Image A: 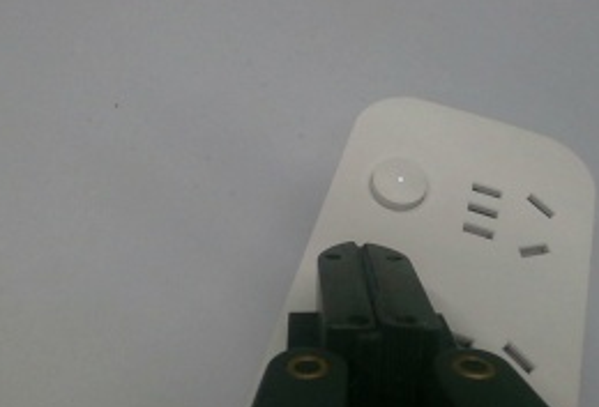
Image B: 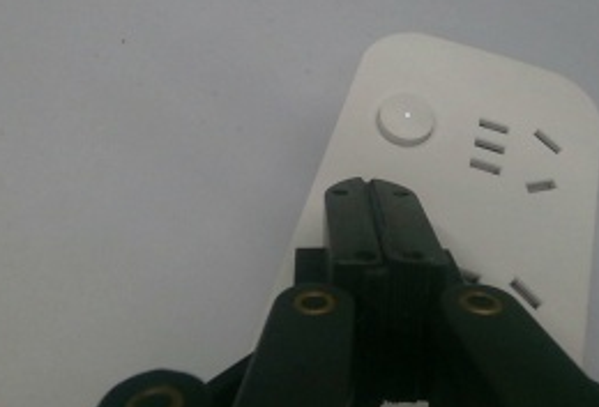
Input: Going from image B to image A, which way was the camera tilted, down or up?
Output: up
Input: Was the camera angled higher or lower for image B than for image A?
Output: lower
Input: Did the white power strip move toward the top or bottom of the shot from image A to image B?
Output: top
